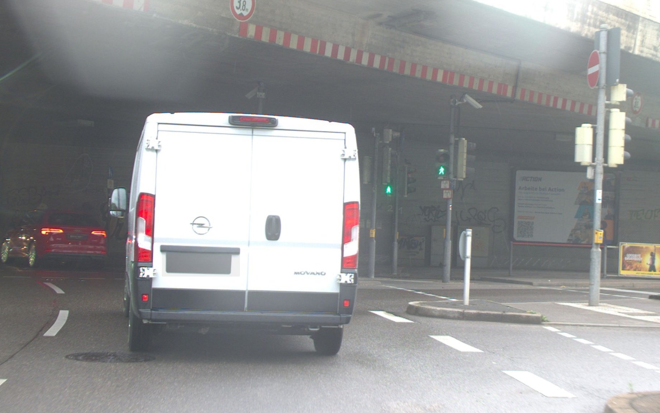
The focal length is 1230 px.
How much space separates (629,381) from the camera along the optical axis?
1093 centimetres

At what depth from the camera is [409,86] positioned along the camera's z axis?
26.2 m

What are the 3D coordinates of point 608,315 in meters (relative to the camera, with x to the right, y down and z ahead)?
(3.94, 1.53, 17.42)

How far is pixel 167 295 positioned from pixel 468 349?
3.83 metres

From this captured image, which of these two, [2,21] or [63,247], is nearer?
[2,21]

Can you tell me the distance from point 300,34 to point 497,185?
79.2ft

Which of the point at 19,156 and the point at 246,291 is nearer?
the point at 246,291

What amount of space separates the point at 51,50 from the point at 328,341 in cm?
1480

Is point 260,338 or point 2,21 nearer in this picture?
point 260,338

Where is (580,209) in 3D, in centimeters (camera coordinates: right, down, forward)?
(898, 9, 4421)

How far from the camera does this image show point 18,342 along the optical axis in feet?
39.3

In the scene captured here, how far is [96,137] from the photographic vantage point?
46.3m

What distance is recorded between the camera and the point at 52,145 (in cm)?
4647

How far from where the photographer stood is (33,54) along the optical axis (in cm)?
2503

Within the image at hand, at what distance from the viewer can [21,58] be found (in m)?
26.0

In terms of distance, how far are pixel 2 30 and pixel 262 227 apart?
13.1 meters

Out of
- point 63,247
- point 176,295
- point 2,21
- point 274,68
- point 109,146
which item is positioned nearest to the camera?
point 176,295

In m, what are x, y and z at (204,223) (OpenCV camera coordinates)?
(-1.07, 0.14, 10.47)

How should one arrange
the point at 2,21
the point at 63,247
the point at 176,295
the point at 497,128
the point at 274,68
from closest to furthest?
the point at 176,295
the point at 2,21
the point at 274,68
the point at 63,247
the point at 497,128

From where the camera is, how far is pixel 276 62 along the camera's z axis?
933 inches

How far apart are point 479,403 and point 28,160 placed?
3943 cm

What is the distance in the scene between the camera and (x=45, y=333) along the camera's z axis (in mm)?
12810

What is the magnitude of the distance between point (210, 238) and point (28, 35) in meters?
13.2
